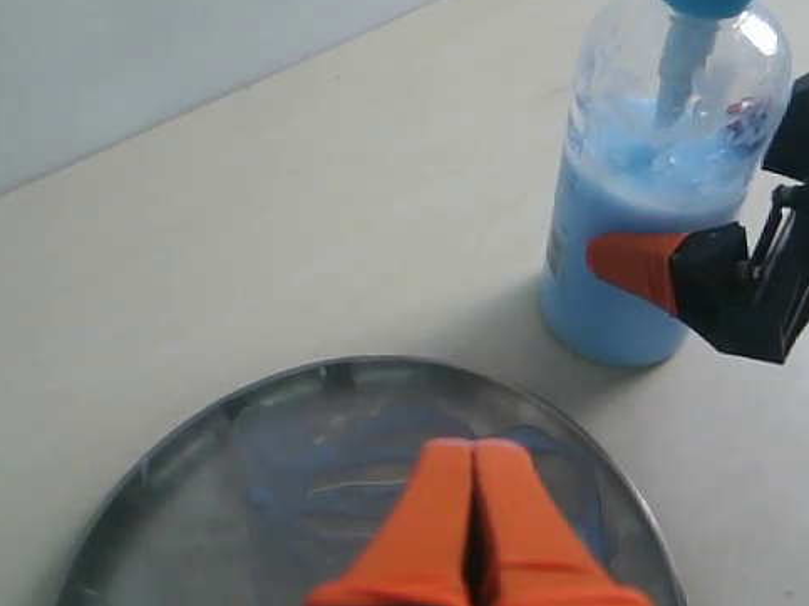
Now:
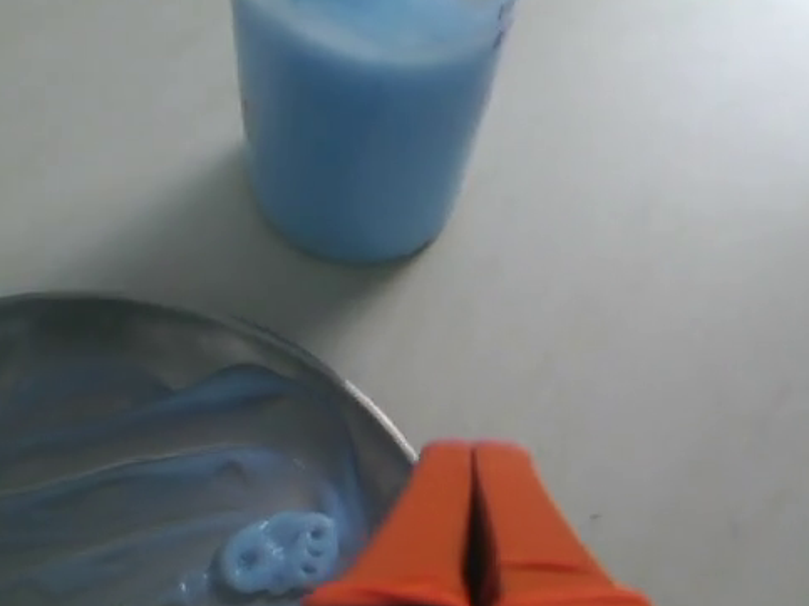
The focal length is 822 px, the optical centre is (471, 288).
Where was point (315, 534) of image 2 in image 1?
hidden
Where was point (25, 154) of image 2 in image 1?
[396, 271]
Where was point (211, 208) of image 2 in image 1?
[512, 317]
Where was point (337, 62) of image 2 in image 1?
[630, 213]
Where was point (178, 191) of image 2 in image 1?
[490, 304]
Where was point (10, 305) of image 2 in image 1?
[383, 362]
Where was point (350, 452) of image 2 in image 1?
[598, 498]
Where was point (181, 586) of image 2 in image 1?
hidden
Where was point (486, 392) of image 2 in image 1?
[706, 475]
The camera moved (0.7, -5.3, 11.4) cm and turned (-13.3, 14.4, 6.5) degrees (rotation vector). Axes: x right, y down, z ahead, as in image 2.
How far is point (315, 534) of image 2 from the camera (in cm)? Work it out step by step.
Same point in image 1: hidden, so can't triangulate
Estimated depth: about 27.7 cm
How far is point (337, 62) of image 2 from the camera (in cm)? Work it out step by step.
Same point in image 1: (630, 213)
Lens distortion: small
Corrected for the turn = (630, 213) rotated by (13.3, -14.4, -6.5) degrees = (403, 8)
Shift in x = 403 - 337 = 66 px
Pixels from centre = 403 - 471 = -68 px
Depth = (focal length * move right - pixels from centre * move ahead) / shift = (822 * 0.7 - (-68) * 11.4) / 66 = (575.4 - (-775.2)) / 66 = 1350.6 / 66 = 20.5 cm
